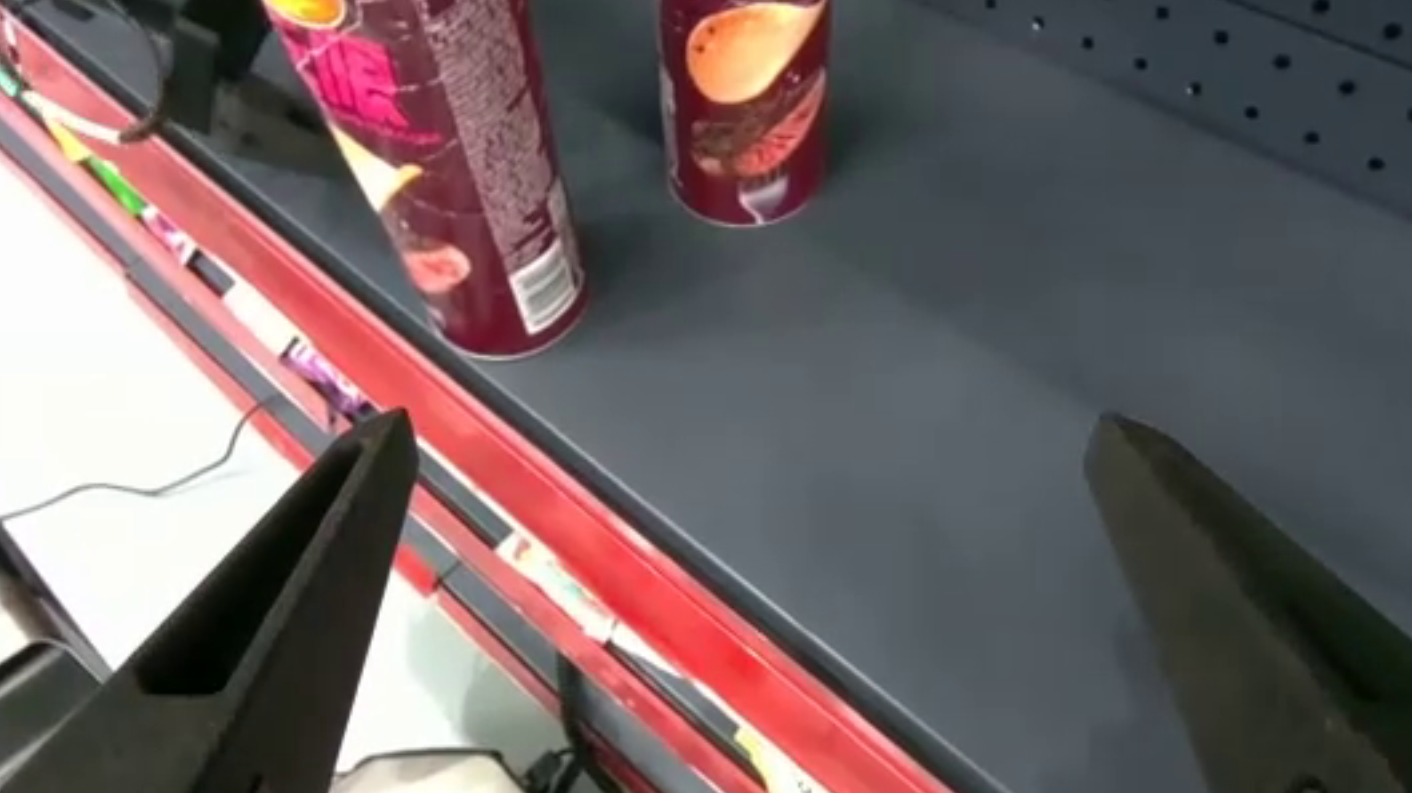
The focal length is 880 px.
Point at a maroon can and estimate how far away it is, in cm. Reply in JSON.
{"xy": [740, 33], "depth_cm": 27.1}
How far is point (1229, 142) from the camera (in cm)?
36.7
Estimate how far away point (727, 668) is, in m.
0.294
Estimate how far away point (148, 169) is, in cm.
43.4
